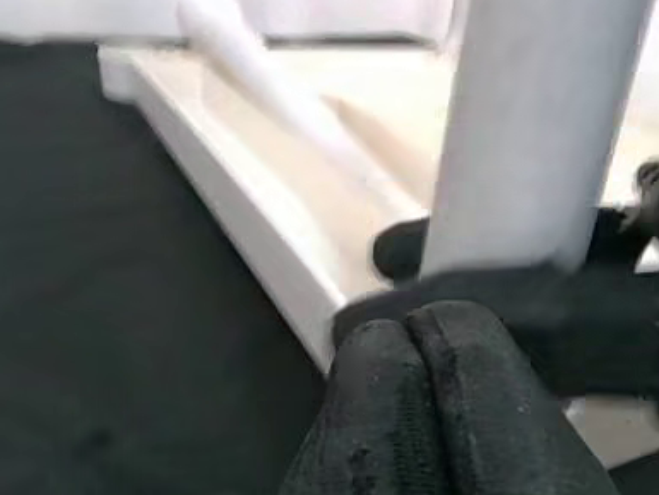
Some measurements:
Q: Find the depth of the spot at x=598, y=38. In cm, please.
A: Estimated at 14.4 cm.
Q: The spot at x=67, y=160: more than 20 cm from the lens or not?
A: Yes.
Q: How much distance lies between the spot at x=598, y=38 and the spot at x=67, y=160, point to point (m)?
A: About 0.372 m, straight-line.
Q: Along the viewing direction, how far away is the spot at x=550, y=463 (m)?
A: The camera is 0.061 m from the spot at x=550, y=463.
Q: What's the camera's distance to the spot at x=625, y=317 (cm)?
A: Looks like 13.0 cm.
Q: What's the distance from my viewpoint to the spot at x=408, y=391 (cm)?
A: Close to 7.2 cm.
